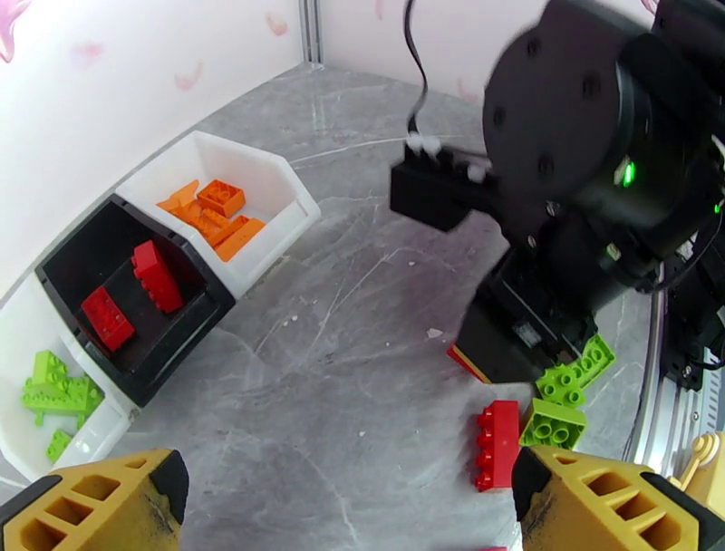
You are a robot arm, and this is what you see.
Which side of centre, left or right, is the only one the orange lego near (222, 198) is absent from? Right.
If one arm comes in from the left edge of the photo and another from the right, which arm is farther from the red lego near (152, 272), right or left? Right.
If one sentence says the orange lego near (222, 198) is not left of centre and another says the orange lego near (222, 198) is not right of centre, which sentence is wrong, the second or the first? The first.
